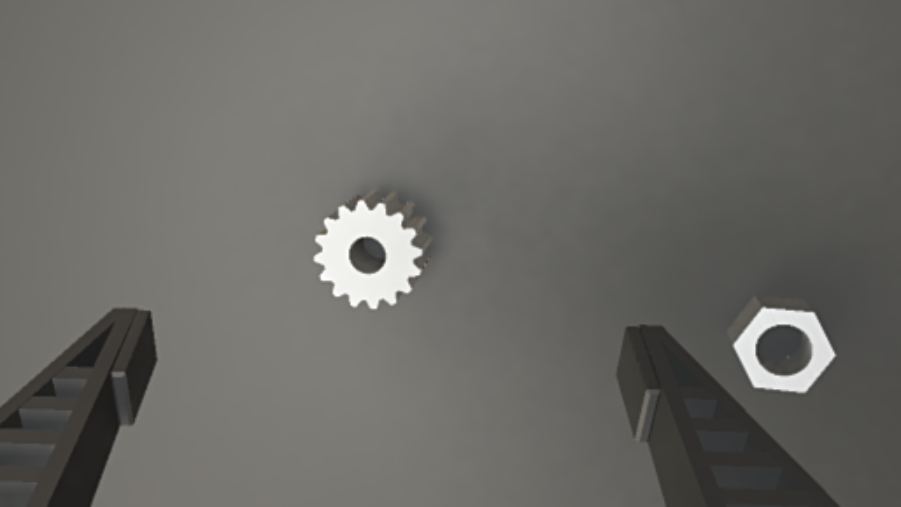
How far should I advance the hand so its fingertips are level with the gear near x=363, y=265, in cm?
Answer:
It's 7.7 centimeters.
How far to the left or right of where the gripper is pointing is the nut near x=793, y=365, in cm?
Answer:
I'd say 9.4 centimeters right.
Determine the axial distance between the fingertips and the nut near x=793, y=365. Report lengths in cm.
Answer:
Approximately 5.5 centimeters.
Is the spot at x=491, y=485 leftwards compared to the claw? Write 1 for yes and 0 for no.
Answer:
0
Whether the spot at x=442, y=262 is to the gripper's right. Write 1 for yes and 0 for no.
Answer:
1
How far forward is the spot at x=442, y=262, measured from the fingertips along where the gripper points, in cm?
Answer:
Approximately 8.2 centimeters.
